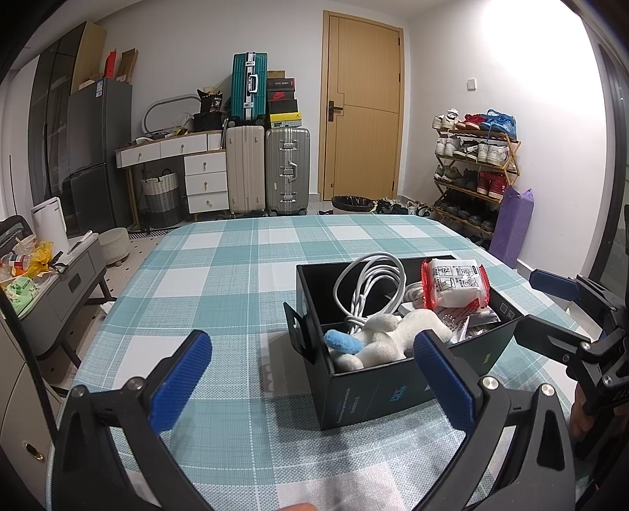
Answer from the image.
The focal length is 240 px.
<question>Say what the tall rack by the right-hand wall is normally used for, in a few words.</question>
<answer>Storing shoes</answer>
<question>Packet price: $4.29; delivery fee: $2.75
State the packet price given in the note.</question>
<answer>The packet price is $4.29.</answer>
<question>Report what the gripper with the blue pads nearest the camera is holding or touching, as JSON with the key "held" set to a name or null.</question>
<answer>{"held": null}</answer>
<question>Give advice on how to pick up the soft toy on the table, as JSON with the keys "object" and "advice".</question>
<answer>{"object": "soft toy", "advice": "Grip it gently around the body and lift it slowly, keeping it clear of the cable beside it."}</answer>
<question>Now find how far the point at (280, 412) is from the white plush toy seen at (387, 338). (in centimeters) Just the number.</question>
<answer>10.0</answer>
